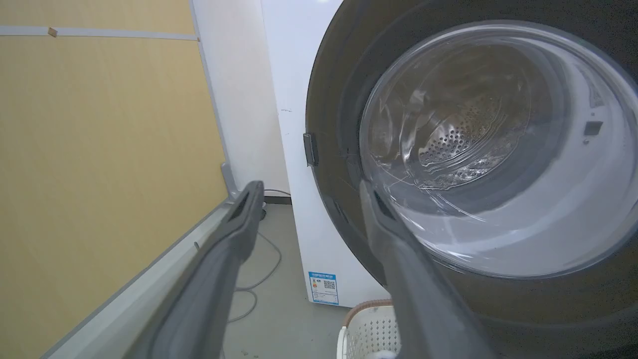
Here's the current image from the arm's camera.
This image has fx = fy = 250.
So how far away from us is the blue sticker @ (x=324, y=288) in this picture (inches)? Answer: About 24.3 inches
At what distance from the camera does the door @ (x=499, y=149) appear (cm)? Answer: About 41.5 centimetres
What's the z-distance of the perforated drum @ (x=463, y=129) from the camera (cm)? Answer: About 42.1 centimetres
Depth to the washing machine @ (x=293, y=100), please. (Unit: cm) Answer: About 43.1 centimetres
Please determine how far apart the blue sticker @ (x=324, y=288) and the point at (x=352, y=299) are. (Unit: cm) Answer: About 7.6 centimetres
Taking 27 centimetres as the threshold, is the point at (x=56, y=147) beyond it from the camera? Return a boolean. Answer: True
